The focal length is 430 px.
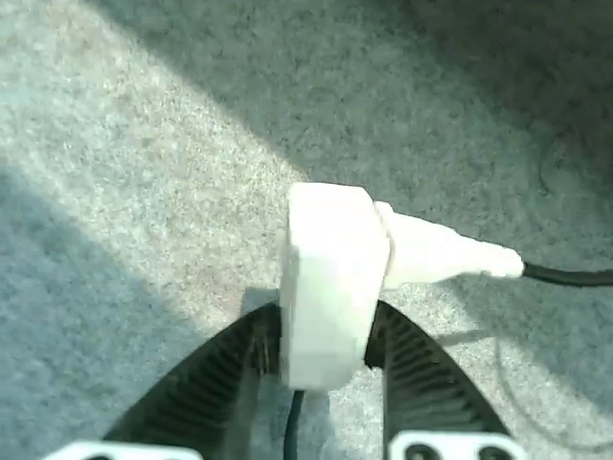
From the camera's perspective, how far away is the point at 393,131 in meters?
0.198

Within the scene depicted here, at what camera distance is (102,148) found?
0.172m

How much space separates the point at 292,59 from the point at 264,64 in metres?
0.013

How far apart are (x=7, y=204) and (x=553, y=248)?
23.4cm

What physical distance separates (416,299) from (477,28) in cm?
13.7

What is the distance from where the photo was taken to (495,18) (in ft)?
0.713

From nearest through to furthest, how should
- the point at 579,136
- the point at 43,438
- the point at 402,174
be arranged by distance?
the point at 43,438 → the point at 402,174 → the point at 579,136

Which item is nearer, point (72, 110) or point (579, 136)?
point (72, 110)

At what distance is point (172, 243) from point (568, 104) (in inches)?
7.96

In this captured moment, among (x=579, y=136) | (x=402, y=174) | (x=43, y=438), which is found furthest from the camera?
(x=579, y=136)

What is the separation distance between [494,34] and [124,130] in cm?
18.0

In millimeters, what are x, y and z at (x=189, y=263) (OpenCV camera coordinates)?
(-51, 13, 173)

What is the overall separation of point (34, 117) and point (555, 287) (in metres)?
0.236

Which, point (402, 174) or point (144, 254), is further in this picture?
point (402, 174)

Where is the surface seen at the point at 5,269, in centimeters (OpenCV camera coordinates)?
(-11.5, 1.4, 16.0)

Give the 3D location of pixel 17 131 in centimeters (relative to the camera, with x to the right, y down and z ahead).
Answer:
(-11.5, -3.8, 16.7)

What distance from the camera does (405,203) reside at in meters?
0.195

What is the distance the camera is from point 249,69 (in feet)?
0.618

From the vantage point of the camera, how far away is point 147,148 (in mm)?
175

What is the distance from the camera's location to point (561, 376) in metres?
0.200

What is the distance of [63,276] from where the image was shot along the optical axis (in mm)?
164

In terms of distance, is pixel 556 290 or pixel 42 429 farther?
pixel 556 290

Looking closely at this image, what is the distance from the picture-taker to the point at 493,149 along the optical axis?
0.207 m
